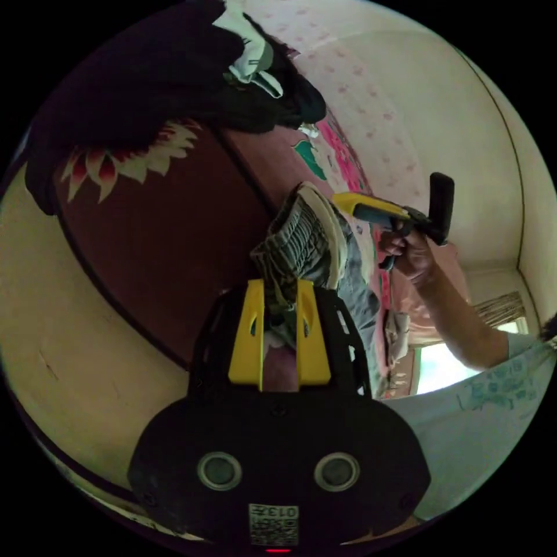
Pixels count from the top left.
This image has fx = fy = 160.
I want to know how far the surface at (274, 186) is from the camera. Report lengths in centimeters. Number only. 32
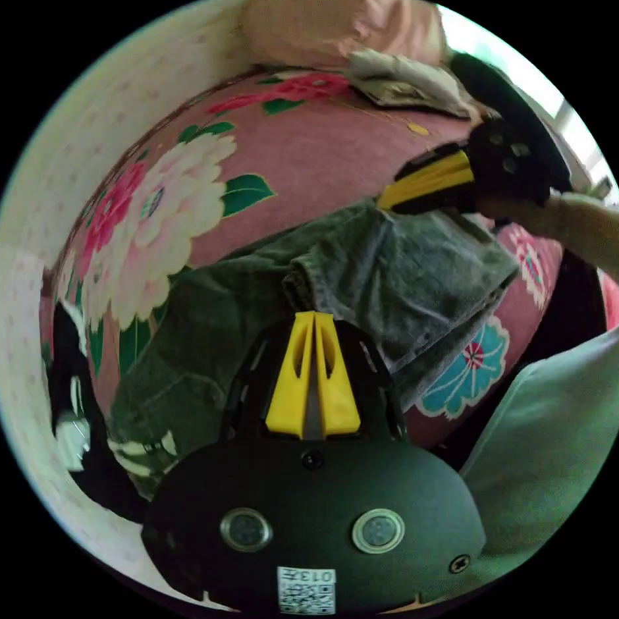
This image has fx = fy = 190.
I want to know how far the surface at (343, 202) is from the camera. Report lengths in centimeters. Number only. 35
